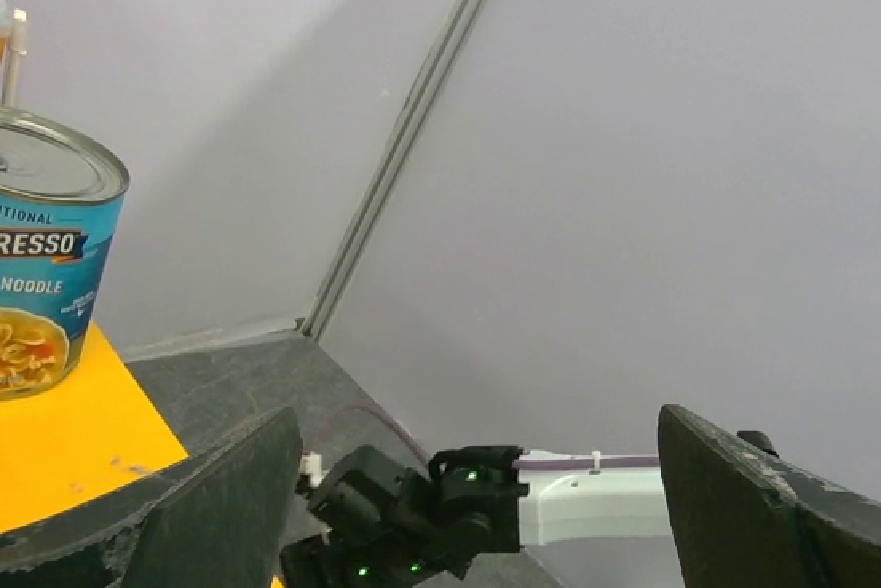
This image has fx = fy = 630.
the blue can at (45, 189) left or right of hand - left
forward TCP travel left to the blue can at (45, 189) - 14 cm
